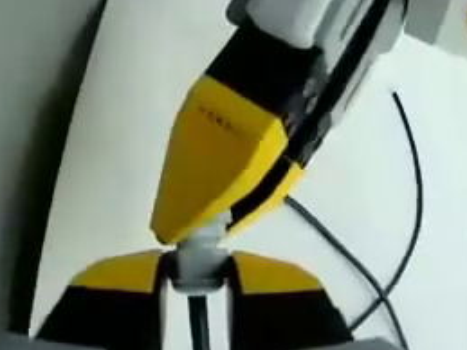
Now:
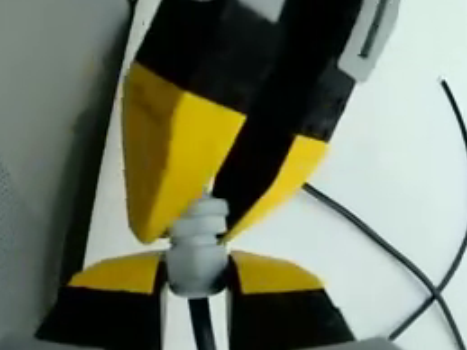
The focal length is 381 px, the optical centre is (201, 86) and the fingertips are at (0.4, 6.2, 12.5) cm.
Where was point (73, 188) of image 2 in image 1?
[32, 165]
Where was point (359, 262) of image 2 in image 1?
[317, 261]
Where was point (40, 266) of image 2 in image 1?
[0, 243]
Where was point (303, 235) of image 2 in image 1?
[271, 235]
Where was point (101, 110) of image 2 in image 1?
[63, 94]
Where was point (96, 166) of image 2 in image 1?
[57, 148]
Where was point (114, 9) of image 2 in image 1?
out of view
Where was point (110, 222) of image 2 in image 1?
[71, 203]
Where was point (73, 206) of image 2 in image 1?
[32, 183]
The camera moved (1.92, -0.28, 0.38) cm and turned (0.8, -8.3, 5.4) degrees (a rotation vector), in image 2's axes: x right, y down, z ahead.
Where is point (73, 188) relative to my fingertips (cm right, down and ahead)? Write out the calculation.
Match in image 1: (32, 165)
Lens distortion: too large to triangulate
Depth ≈ 25.7 cm
Right of the camera ≈ -9.2 cm
Down from the camera ≈ 7.3 cm
From the fingertips = (right, down, depth) - fingertips = (-9.2, 7.3, 25.7) - (0.4, 6.2, 12.5) = (-9.6, 1.1, 13.2) cm
Between the fingers? no
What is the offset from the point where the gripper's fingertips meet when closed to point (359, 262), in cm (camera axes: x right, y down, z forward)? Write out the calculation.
Match in image 1: (317, 261)
Lens distortion: too large to triangulate
Depth ≈ 27.5 cm
Right of the camera ≈ 13.3 cm
Down from the camera ≈ 14.7 cm
From the fingertips = (right, down, depth) - fingertips = (13.3, 14.7, 27.5) - (0.4, 6.2, 12.5) = (12.9, 8.5, 15.0) cm
Between the fingers? no
